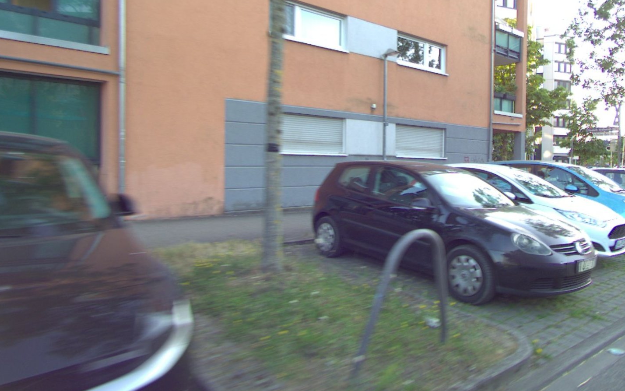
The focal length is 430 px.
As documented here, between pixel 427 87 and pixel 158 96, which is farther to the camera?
pixel 427 87

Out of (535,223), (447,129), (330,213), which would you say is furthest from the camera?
(447,129)

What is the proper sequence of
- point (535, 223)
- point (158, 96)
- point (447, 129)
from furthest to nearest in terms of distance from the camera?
point (447, 129)
point (158, 96)
point (535, 223)

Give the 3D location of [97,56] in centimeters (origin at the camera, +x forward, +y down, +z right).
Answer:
(851, -255, -406)

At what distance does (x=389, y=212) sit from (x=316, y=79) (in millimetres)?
6768

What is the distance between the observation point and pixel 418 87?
1366 cm

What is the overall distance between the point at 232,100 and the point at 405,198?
5.68 meters

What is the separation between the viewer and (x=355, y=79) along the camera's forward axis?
39.8ft

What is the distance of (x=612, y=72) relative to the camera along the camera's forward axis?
42.4 feet

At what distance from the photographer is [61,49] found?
818 centimetres

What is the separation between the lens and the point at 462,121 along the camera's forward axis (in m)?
15.1

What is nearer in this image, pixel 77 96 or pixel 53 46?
pixel 53 46

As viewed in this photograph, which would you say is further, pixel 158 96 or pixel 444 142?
pixel 444 142

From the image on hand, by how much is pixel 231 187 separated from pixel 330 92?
12.2ft

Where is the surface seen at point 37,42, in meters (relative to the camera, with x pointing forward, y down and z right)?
(7.99, -2.62, -4.84)

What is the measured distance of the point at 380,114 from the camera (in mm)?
12798

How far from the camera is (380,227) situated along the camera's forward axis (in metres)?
5.66

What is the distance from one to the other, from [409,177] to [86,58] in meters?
6.53

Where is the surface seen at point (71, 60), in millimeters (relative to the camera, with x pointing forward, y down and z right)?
(8289, -2396, -4412)

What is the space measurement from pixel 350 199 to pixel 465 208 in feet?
6.13

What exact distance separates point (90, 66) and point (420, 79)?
30.8ft

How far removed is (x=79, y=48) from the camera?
8342 mm

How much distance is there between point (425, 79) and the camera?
13.9 m
